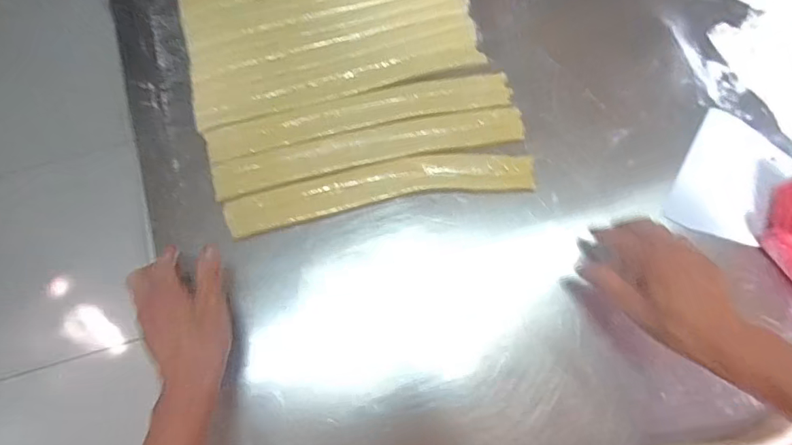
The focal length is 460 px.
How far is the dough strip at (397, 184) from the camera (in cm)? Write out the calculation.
Edges: (224, 216), (533, 163)
True span ≈ 34.1 cm
Span in pixels = √((533 - 224)² + (216 - 163)²) = 314 px
Depth = focal length × true span / span in pixels = 460 × 34.1 / 314 = 50.0 cm
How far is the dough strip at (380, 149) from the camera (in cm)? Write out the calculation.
Edges: (212, 181), (521, 118)
True span ≈ 35.1 cm
Span in pixels = √((521 - 212)² + (181 - 118)²) = 315 px
Depth = focal length × true span / span in pixels = 460 × 35.1 / 315 = 51.3 cm
